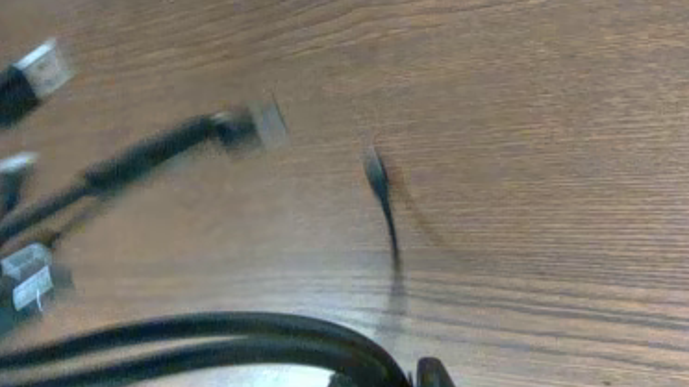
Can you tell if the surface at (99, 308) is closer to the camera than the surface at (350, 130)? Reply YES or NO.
NO.
